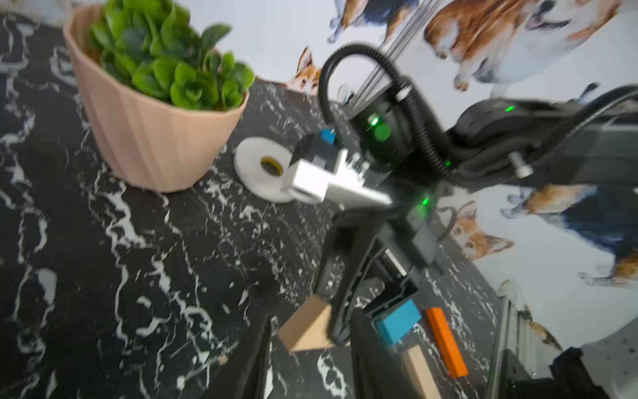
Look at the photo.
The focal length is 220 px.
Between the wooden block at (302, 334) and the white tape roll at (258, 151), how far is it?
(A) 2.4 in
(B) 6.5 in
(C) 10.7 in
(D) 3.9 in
(C) 10.7 in
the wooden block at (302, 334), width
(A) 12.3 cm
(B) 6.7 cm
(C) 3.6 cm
(C) 3.6 cm
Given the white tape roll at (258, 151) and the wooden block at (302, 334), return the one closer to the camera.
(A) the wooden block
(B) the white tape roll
(A) the wooden block
